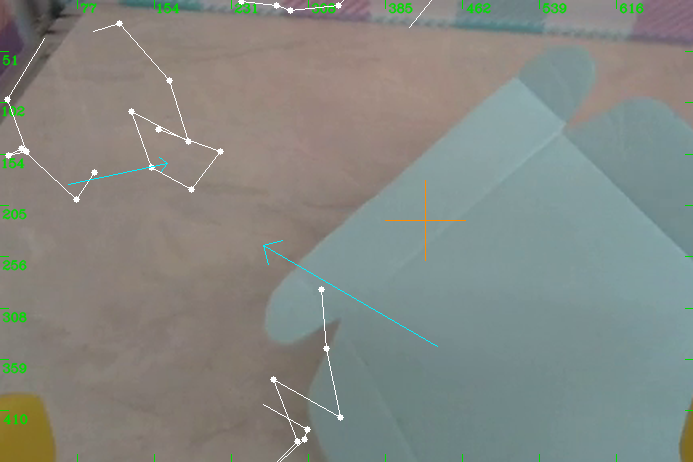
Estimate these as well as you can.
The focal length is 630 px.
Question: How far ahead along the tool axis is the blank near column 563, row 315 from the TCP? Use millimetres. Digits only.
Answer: 136

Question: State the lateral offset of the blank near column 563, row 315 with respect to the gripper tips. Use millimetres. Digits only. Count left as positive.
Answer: -81

